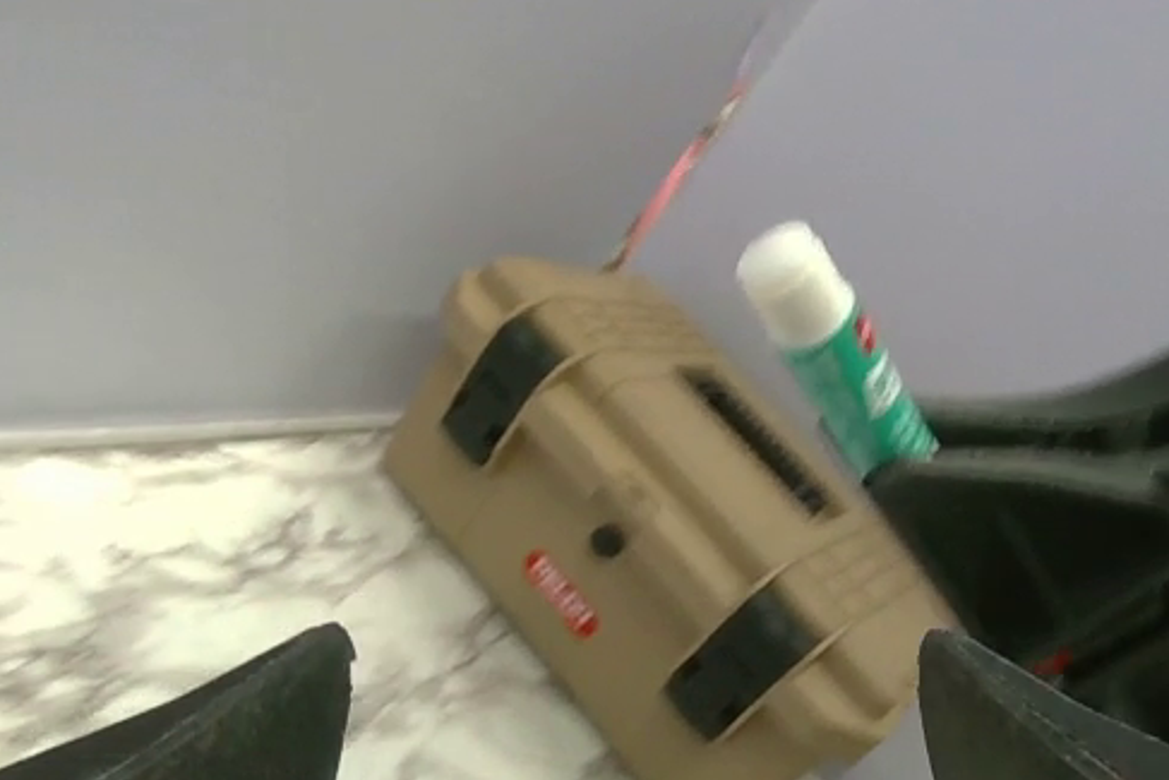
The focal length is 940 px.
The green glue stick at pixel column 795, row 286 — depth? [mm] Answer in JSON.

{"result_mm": 183}

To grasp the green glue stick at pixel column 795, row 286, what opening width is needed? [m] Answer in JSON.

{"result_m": 0.018}

